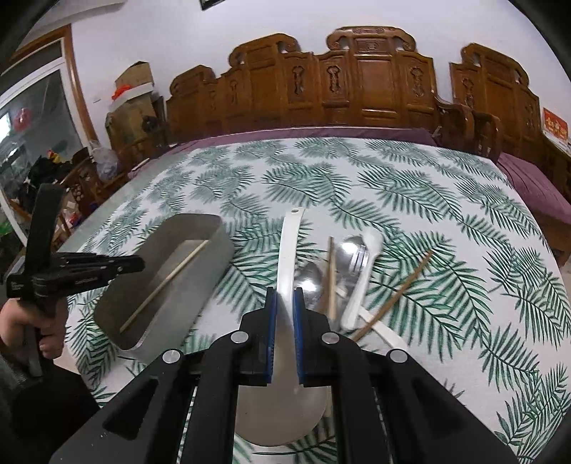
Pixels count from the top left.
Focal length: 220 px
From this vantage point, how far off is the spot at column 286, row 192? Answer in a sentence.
In this image, the depth of the spot at column 286, row 192 is roughly 404 millimeters.
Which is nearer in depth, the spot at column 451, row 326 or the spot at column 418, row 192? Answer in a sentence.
Out of the spot at column 451, row 326 and the spot at column 418, row 192, closest to the camera is the spot at column 451, row 326.
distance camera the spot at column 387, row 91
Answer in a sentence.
Relative to the camera, the spot at column 387, row 91 sits at a depth of 900 millimeters.
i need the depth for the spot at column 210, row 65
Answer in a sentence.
The camera is separated from the spot at column 210, row 65 by 1218 millimeters.
